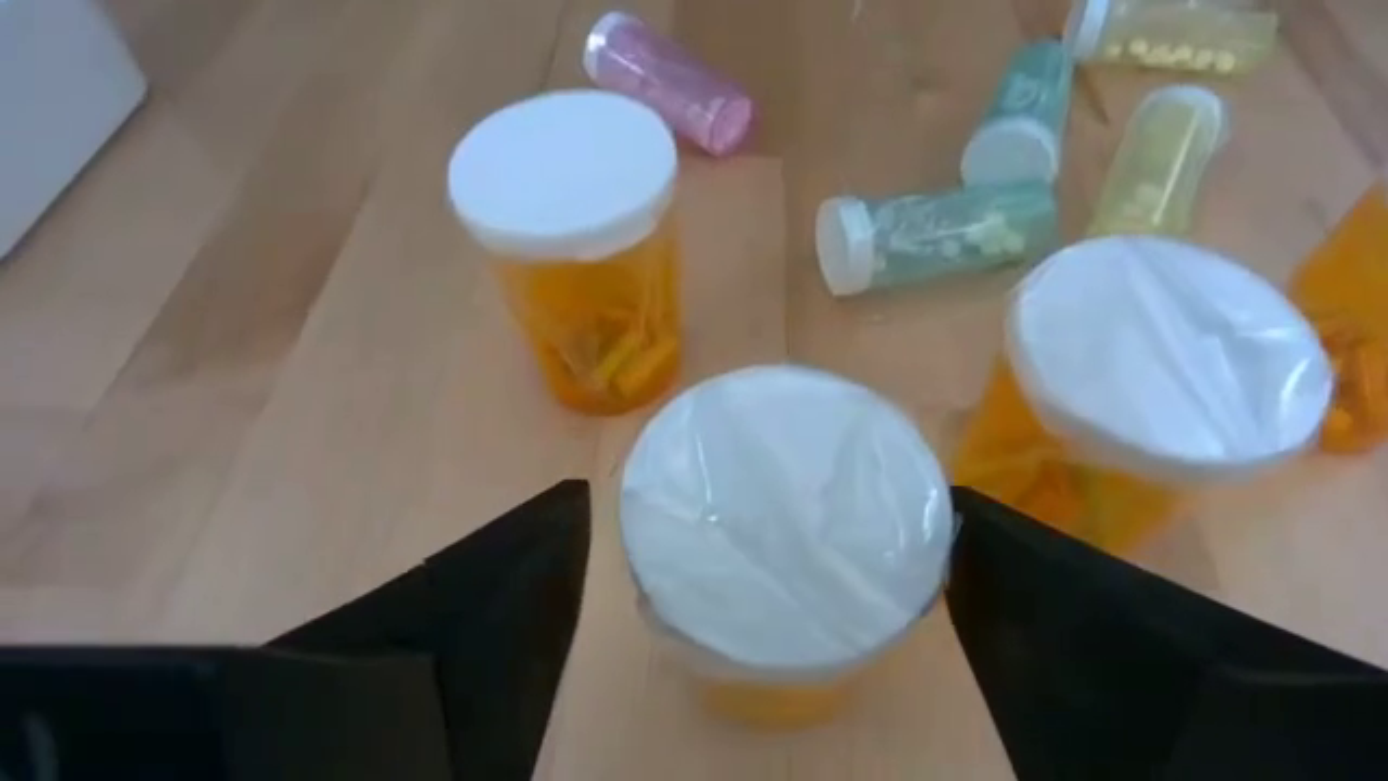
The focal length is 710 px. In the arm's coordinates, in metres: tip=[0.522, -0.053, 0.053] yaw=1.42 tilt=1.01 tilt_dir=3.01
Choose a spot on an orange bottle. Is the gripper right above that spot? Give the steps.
Orange bottle: at (786, 539)
Going straight down, the gripper lands at: (765, 519)
Gap right in the image ~ 0.002 m
Gap up in the image ~ -0.010 m
Image right, in the arm's axes = (cos(yaw), sin(yaw)) = (cos(1.42), sin(1.42)) = (0.150, 0.989)
Image up, in the arm's axes = (-sin(yaw), cos(yaw)) = (-0.989, 0.150)
Move = gap right * image right + gap up * image up = 0.002 * (0.150, 0.989) + (-0.010) * (-0.989, 0.150) = (0.010, 0.000) m
Goal = tip + move = (0.522, -0.053) + (0.010, 0.000) = (0.532, -0.053) m
Distance to move = sqrt(0.010**2 + 0.000**2) = 0.010 m
Lined up (within 0.02 m)? 0.010 < 0.02, so yes
